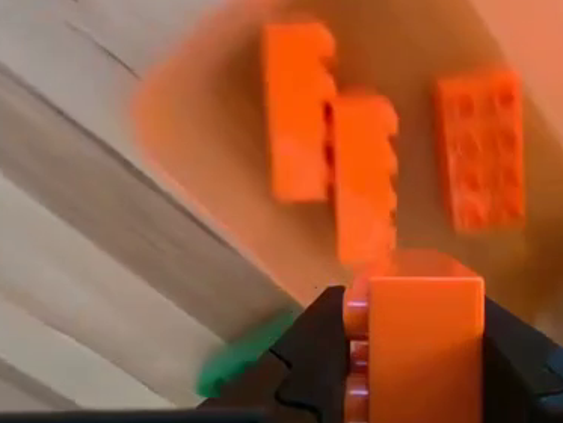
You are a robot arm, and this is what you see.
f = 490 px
From where this photo was taken, how far away is the orange block at (477,98)?
[A] 0.29 metres
[B] 0.19 metres
[C] 0.45 metres
[B] 0.19 metres
More than 0.06 metres wide: is that true of the orange block at (477,98)?
[A] Yes
[B] No
[B] No
Looking at this picture, how long is the orange block at (477,98)?
[A] 0.13 metres
[B] 0.06 metres
[B] 0.06 metres
